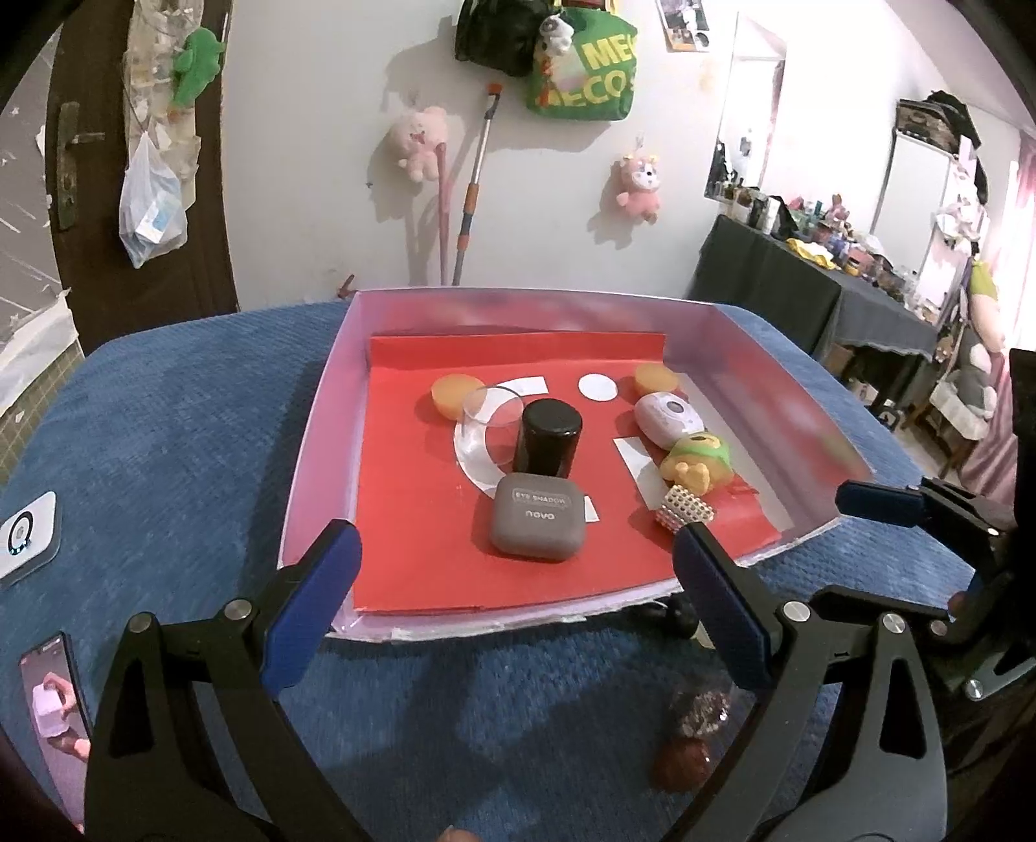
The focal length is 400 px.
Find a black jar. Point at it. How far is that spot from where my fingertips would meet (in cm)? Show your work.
Where the fingertips would meet: at (513, 519), depth ≈ 13.1 cm
Black jar: at (549, 444), depth ≈ 21.5 cm
Forward = object depth − fingertip depth = 21.5 − 13.1 = 8.4 cm
Right of the fingertips ≈ 1.9 cm
Down from the fingertips ≈ -1.9 cm
Distance = √(forward² + right² + down²) = √(8.4² + 1.9² + (-1.9)²) = 8.8 cm
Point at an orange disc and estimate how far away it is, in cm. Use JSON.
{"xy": [452, 397], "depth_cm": 26.3}
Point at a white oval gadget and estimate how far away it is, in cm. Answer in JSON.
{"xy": [667, 420], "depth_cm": 26.0}
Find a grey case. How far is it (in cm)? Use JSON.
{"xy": [537, 525], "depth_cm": 19.2}
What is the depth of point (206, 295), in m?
0.937
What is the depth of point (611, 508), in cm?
22.9
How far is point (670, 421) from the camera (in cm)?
25.9
